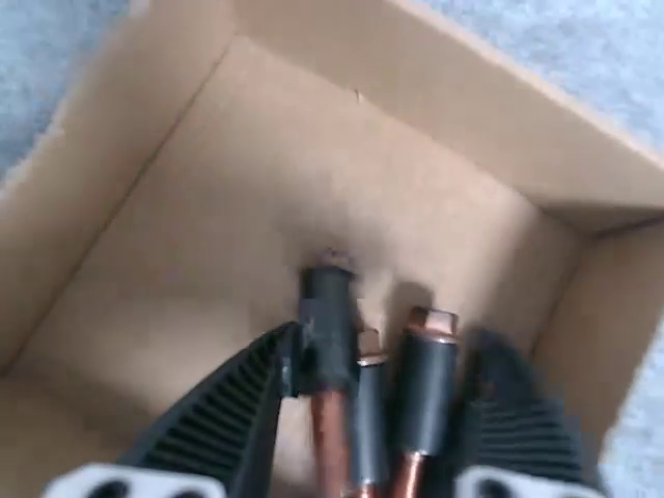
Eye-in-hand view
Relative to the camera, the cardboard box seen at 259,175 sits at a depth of 0.161 m.
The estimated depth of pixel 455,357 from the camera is 0.149 m.
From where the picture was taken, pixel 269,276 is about 0.158 m away.
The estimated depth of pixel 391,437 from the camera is 0.143 m.
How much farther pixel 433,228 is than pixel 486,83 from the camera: 0.041 m.
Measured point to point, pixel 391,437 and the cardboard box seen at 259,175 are 0.095 m apart.
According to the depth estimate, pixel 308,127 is 0.165 m from the camera.
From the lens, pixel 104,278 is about 0.151 m away.
